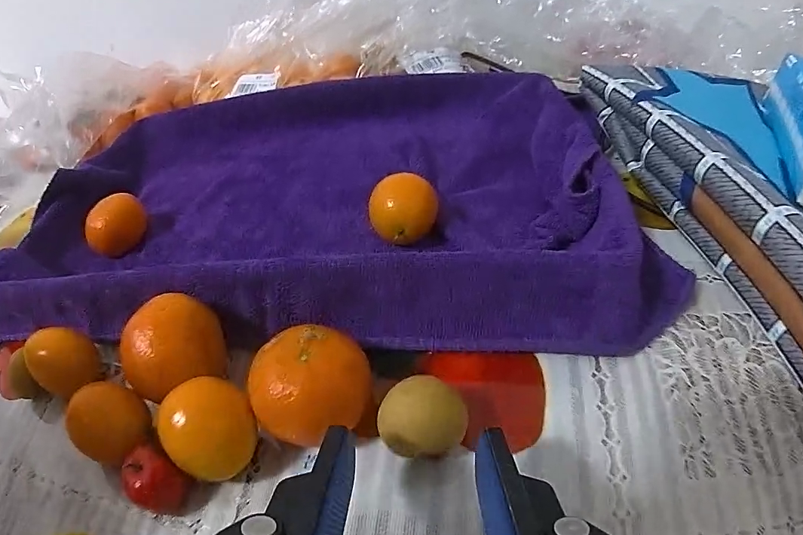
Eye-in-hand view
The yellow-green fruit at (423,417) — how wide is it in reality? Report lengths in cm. 2.8 cm
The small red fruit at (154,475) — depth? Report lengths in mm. 129 mm
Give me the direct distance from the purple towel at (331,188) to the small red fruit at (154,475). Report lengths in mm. 184 mm
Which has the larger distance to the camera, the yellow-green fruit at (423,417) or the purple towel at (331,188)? The purple towel
